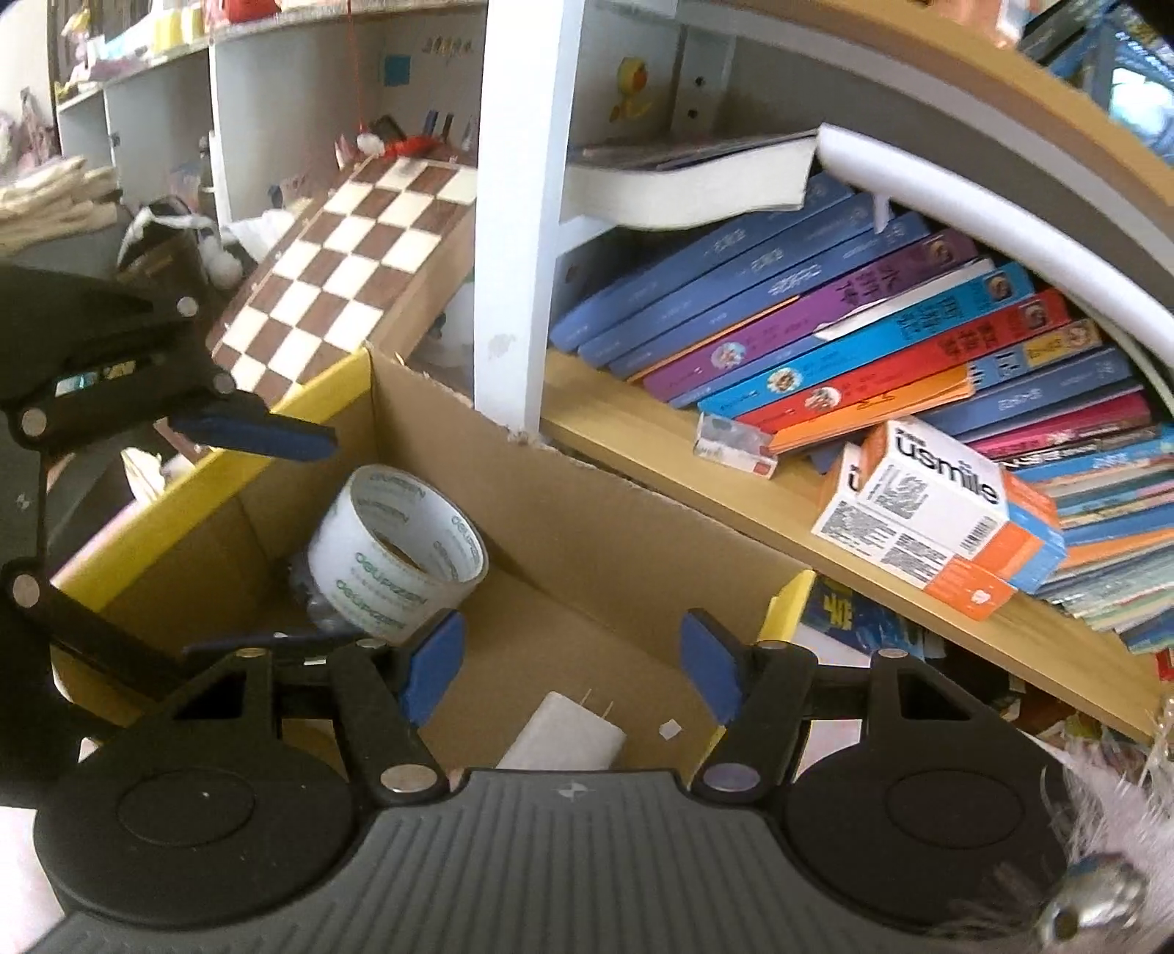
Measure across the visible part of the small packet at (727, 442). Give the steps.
Actual span ≈ 5.5 cm
Opposite edges: (696, 432), (777, 459)
Span in the image = √((777 - 696)² + (459 - 432)²) = 85 px
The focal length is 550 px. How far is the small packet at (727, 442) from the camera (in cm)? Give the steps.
Distance from the camera = focal length × actual span / span in the image = 550 × 5.5 / 85 = 35.6 cm
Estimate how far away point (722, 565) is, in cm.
21.7
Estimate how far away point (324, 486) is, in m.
0.275
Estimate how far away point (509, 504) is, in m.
0.271
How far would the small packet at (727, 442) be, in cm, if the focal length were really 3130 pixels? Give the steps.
Distance from the camera = focal length × actual span / span in the image = 3130 × 5.5 / 85 = 202.5 cm
